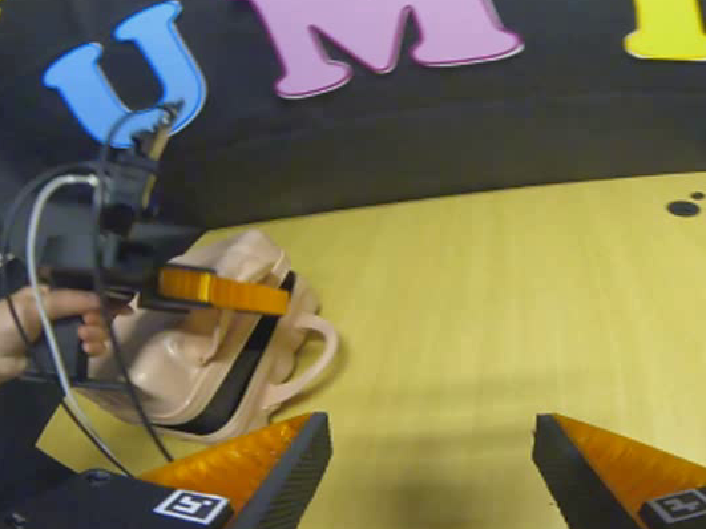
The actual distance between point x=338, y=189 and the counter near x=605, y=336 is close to 0.549 meters.
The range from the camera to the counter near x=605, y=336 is 0.368 meters.
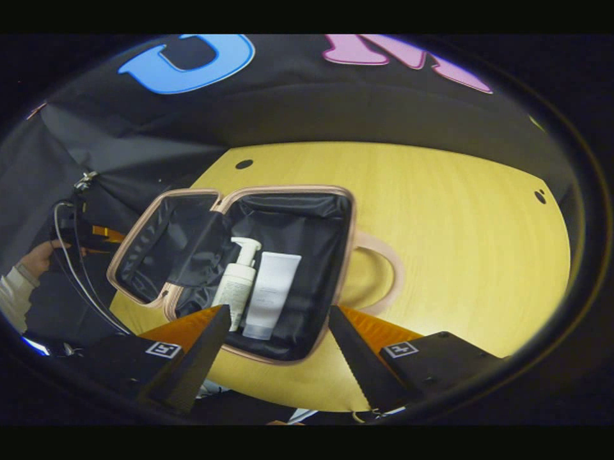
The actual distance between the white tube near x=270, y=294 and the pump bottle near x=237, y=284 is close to 0.051 meters.
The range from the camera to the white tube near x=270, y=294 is 0.265 meters.
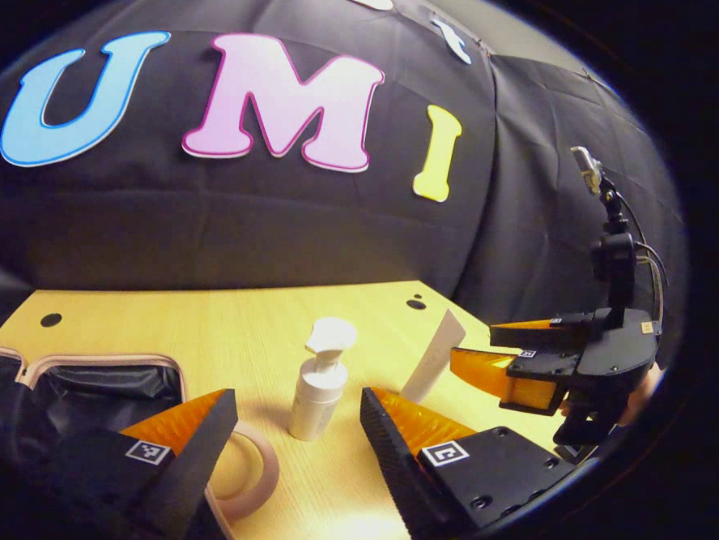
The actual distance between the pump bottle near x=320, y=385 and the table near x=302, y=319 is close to 0.316 meters.
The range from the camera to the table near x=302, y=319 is 0.498 meters.
